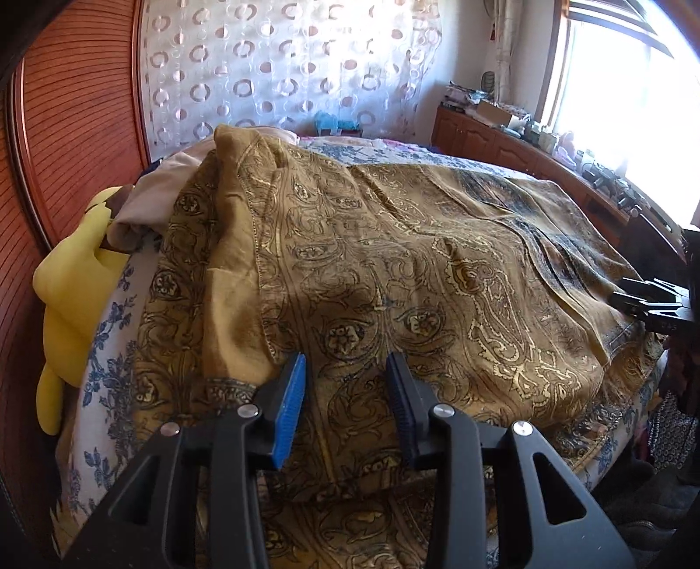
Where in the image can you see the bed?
[103,334]

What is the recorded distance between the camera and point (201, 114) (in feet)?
4.550

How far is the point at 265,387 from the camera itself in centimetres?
8.8

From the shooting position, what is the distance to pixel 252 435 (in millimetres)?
67

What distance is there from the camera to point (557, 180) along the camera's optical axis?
1.020 meters

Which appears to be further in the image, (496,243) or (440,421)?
(496,243)

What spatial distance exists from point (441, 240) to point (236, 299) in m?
0.128

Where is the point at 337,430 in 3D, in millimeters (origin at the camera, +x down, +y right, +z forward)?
(57, -4, 100)

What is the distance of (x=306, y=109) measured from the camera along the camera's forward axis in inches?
63.59

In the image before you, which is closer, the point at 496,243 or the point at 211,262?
the point at 211,262

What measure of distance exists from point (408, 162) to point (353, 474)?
38.5cm

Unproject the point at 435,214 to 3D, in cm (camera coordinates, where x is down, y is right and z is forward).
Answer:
(-7.3, 8.4, 23.9)

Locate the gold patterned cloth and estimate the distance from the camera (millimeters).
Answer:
(393, 272), 143 millimeters

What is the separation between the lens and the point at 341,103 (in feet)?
5.389

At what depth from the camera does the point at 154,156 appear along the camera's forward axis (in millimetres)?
1454

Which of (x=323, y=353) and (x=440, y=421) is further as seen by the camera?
(x=323, y=353)

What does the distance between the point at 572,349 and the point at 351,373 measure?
0.154 m

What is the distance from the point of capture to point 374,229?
193 mm

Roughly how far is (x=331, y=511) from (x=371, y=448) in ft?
0.105
